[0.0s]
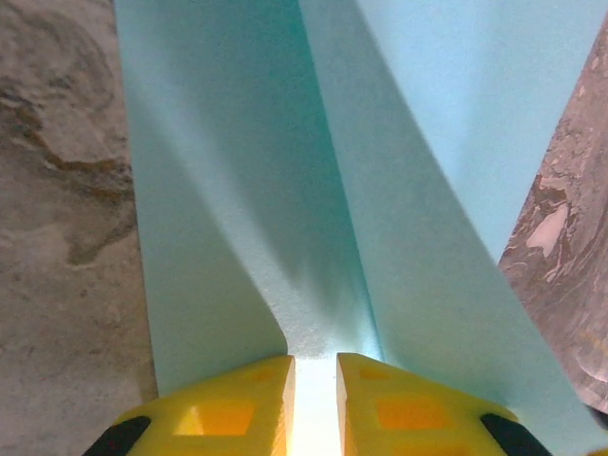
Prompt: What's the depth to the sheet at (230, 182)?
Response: 2.4 in

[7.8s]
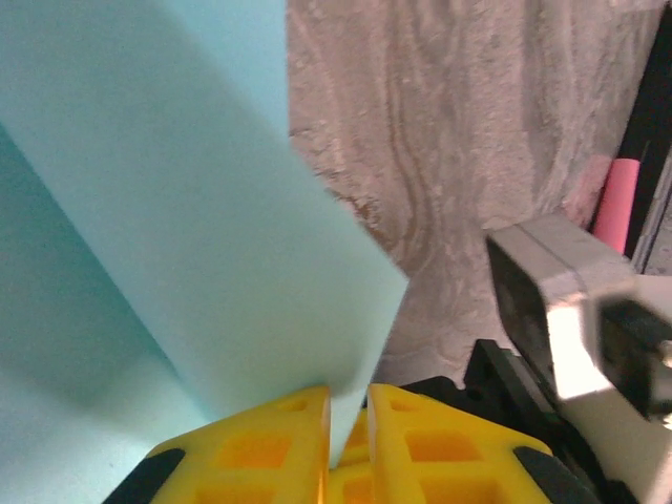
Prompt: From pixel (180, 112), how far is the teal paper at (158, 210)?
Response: 0.7 in

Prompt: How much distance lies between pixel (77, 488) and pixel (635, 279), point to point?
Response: 5.3 in

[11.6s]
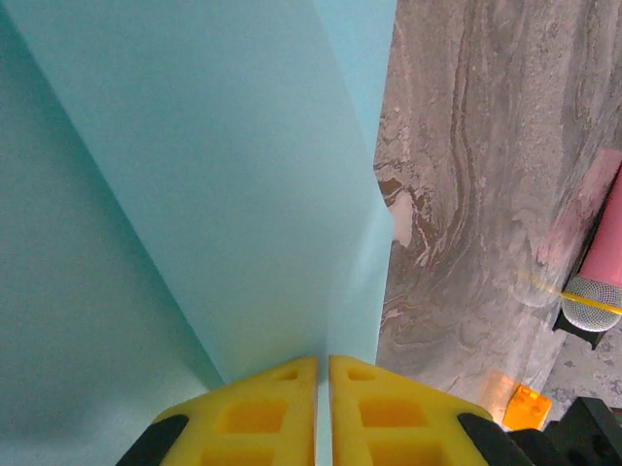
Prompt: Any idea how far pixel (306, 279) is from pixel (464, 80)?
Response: 3.1 in

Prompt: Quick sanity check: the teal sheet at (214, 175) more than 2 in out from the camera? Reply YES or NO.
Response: YES

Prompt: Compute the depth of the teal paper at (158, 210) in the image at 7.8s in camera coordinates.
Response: 2.9 in

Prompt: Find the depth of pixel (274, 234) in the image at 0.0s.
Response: 2.8 in

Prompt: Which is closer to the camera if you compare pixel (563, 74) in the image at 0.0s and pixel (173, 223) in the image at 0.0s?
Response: pixel (173, 223) in the image at 0.0s

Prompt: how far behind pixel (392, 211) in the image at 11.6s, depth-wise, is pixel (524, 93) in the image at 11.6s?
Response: 1.5 in

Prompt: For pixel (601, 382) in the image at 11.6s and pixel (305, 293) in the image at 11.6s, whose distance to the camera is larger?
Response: pixel (601, 382) in the image at 11.6s

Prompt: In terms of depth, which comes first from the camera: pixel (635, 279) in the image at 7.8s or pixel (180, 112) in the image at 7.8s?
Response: pixel (180, 112) in the image at 7.8s

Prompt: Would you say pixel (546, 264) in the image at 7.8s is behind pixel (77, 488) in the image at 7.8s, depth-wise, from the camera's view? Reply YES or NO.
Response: YES

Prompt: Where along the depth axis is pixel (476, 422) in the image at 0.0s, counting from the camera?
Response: 2.4 in

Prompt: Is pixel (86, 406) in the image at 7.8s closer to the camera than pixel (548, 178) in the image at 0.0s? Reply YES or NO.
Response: YES

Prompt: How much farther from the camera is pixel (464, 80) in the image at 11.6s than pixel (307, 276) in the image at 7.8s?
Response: 1.0 in

